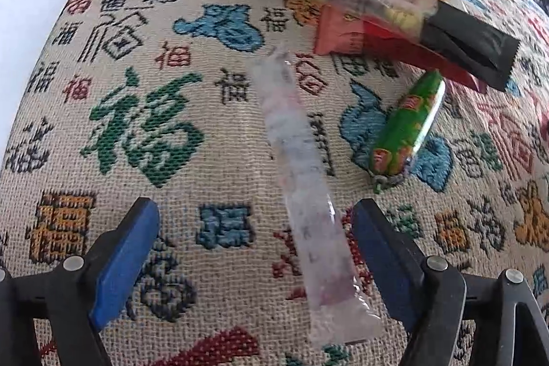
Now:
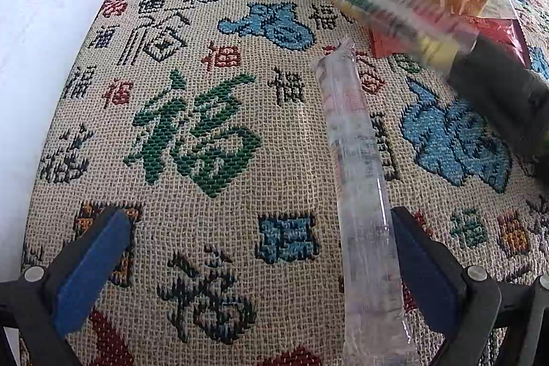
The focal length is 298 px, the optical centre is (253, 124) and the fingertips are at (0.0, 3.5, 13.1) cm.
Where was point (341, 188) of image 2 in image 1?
[286, 182]
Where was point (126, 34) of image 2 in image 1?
[88, 31]
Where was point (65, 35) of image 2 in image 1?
[31, 32]
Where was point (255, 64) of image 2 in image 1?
[204, 64]
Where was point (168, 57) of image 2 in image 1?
[125, 55]
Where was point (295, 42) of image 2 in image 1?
[244, 44]
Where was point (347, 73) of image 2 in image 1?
[289, 75]
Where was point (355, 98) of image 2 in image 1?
[295, 99]
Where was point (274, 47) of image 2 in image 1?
[224, 48]
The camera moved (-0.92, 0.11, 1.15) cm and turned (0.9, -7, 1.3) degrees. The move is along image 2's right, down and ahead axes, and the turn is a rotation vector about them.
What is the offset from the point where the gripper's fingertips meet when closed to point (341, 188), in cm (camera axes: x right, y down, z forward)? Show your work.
Match in image 1: (286, 182)
Lens distortion: too large to triangulate
Depth ≈ 11.6 cm
Right of the camera = (x − centre x) × depth ÷ focal length = (341 − 253) × 11.6 ÷ 298 = 3.4 cm
Down from the camera = (y − centre y) × depth ÷ focal length = (188 − 124) × 11.6 ÷ 298 = 2.5 cm
From the fingertips = (right, down, depth) − fingertips = (3.4, 2.5, 11.6) − (0.0, 3.5, 13.1) = (3.4, -1.0, -1.5) cm
Would closing now pinch that exact spot? maybe
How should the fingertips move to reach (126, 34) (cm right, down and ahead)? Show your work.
Match in image 1: (88, 31)
Lens distortion: too large to triangulate
Depth ≈ 18.2 cm
Right of the camera ≈ -8.6 cm
Down from the camera ≈ -6.1 cm
From the fingertips = (right, down, depth) − fingertips = (-8.6, -6.1, 18.2) − (0.0, 3.5, 13.1) = (-8.6, -9.6, 5.1) cm
Would closing now pinch that exact spot? no
